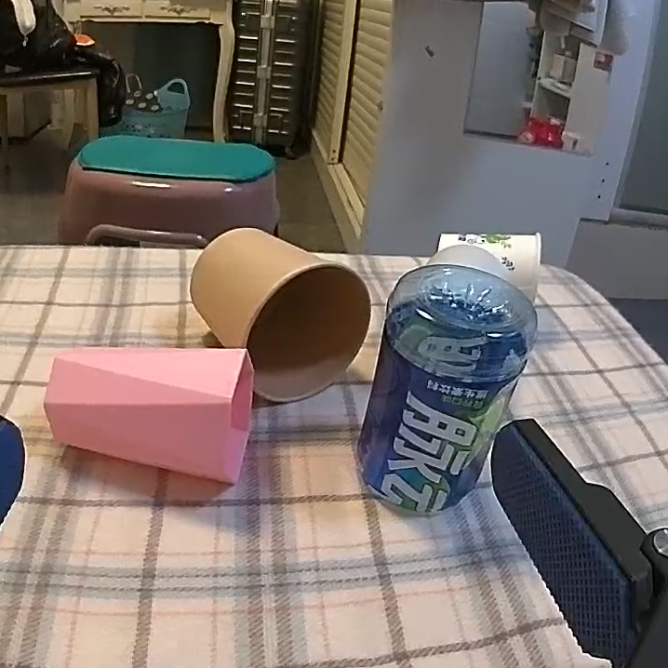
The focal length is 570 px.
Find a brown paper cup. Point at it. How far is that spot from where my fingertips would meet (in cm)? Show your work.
Where the fingertips would meet: pixel (256, 408), depth ≈ 13.1 cm
Brown paper cup: pixel (300, 300), depth ≈ 38.3 cm
Ahead = object depth − fingertip depth = 38.3 − 13.1 = 25.2 cm
Right of the fingertips ≈ 3.0 cm
Down from the fingertips ≈ -0.7 cm
Straight-line distance = √(ahead² + right² + down²) = √(25.2² + 3.0² + (-0.7)²) = 25.4 cm
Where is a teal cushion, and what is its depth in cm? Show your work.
Position in the image: (119, 153)
Opposite edges: (80, 151), (273, 166)
Size in pixels = √((273 − 80)² + (166 − 151)²) = 194 px
True size ≈ 31.1 cm
Distance = focal length × true size / size in pixels = 570 × 31.1 / 194 = 91.4 cm
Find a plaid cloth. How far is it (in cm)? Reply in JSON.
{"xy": [145, 623], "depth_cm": 19.8}
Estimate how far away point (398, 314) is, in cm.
24.4
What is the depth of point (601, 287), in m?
1.534
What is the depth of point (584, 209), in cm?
142.1
